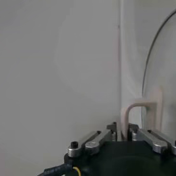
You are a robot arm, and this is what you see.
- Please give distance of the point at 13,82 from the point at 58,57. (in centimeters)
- 17.8 cm.
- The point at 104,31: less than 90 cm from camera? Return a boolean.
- True
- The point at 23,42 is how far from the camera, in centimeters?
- 54.1 cm.
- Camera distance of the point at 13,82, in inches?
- 22.9 in.
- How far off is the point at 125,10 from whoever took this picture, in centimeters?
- 43.0 cm.
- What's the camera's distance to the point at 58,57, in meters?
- 0.556 m.
